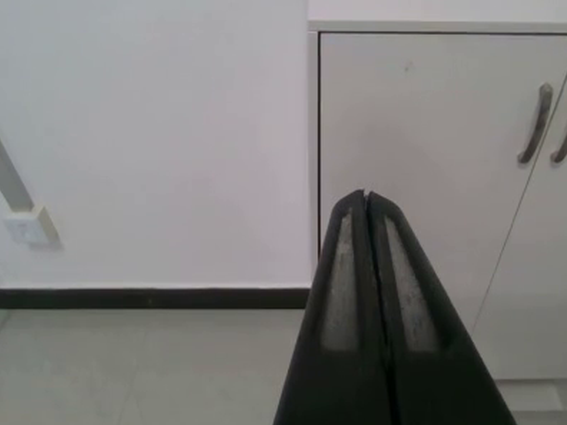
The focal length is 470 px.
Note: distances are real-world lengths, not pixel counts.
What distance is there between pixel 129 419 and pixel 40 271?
446 millimetres

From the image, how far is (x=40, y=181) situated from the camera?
105.6 cm

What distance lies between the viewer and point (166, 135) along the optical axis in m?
0.96

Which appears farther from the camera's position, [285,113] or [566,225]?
[285,113]

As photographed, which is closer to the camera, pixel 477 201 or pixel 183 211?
pixel 477 201

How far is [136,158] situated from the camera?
1.00 meters

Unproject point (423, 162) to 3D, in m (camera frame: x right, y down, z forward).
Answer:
(0.178, -0.064, 0.588)

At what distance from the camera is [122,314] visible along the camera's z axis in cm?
130.1

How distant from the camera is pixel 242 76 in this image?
0.87 metres

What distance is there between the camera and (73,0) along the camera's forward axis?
81.2 cm

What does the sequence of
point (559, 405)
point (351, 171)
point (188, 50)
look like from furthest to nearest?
point (559, 405)
point (188, 50)
point (351, 171)

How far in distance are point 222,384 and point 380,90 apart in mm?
867

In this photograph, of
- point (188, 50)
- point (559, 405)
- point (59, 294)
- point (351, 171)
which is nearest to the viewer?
point (351, 171)

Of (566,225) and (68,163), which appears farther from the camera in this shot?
(68,163)

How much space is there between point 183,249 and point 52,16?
0.56m

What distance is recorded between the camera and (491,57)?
497 millimetres

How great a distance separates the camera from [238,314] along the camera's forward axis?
127.6 cm

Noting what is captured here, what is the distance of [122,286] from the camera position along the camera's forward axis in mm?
1270

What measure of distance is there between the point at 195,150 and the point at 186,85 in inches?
5.58

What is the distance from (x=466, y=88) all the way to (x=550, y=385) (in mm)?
866

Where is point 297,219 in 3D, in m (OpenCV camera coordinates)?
(0.033, 0.017, 1.084)

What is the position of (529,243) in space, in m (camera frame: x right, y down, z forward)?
(0.371, 0.047, 0.675)

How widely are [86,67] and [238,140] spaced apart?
11.68 inches
